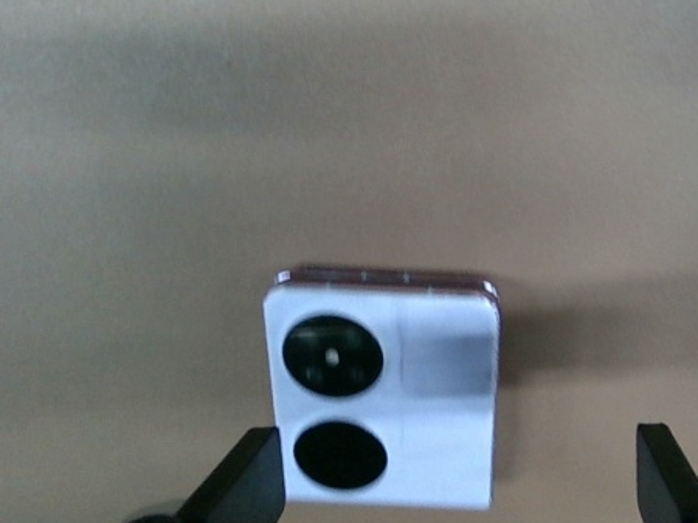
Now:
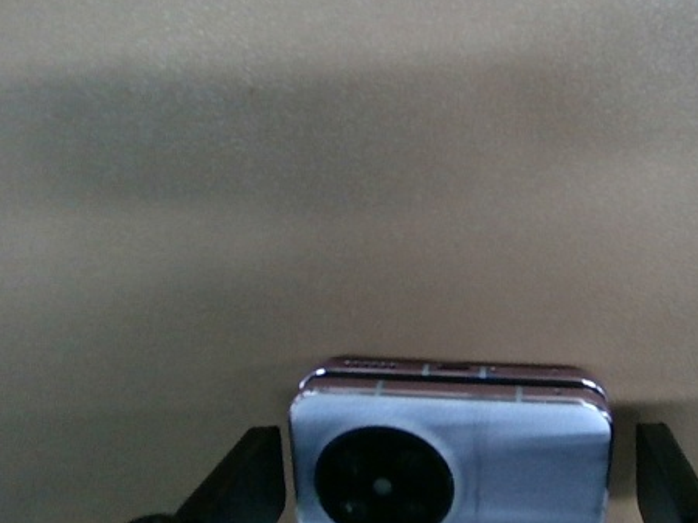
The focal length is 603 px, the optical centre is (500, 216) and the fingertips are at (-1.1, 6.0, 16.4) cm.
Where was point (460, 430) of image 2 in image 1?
[387, 317]
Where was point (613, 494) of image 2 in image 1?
[509, 370]
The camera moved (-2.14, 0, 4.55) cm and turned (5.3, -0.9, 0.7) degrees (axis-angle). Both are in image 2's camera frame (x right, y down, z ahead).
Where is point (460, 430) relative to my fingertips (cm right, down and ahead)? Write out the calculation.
Same point in image 1: (387, 317)
Lens distortion: small
Corrected for the turn = (387, 317) rotated by (-5.3, 0.9, -0.7) degrees = (396, 376)
Shift in x = 396 - 460 = -64 px
Pixels from centre = 396 - 500 = -104 px
Depth = (focal length × move right - pixels from centre × move ahead) / shift = (603 × (-2.14) - (-104) × 4.55) / (-64) = (-1290.42 - (-473.2)) / (-64) = -817.22 / (-64) = 12.8 cm
Right of the camera = (x - centre x) × depth / focal length = (460 - 500) × 12.8 / 603 = -0.8 cm
Down from the camera = (y - centre y) × depth / focal length = (430 - 216) × 12.8 / 603 = 4.5 cm
Offset = (right, down, depth) - fingertips = (-0.8, 4.5, 12.8) - (-1.1, 6.0, 16.4) = (0.3, -1.5, -3.6) cm
Would the fingertips close on that exact spot? no
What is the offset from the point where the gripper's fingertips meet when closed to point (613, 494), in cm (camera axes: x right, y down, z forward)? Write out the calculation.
Same point in image 1: (509, 370)
Lens distortion: small
Corrected for the turn = (509, 370) rotated by (-5.3, 0.9, -0.7) degrees = (521, 431)
Shift in x = 521 - 613 = -92 px
Pixels from centre = 521 - 500 = 21 px
Depth = (focal length × move right - pixels from centre × move ahead) / shift = (603 × (-2.14) - 21 × 4.55) / (-92) = (-1290.42 - 95.55) / (-92) = -1385.97 / (-92) = 15.1 cm
Right of the camera = (x - centre x) × depth / focal length = (613 - 500) × 15.1 / 603 = 2.8 cm
Down from the camera = (y - centre y) × depth / focal length = (494 - 216) × 15.1 / 603 = 7.0 cm
Offset = (right, down, depth) - fingertips = (2.8, 7.0, 15.1) - (-1.1, 6.0, 16.4) = (3.9, 1.0, -1.3) cm
Would the fingertips close on that exact spot? maybe
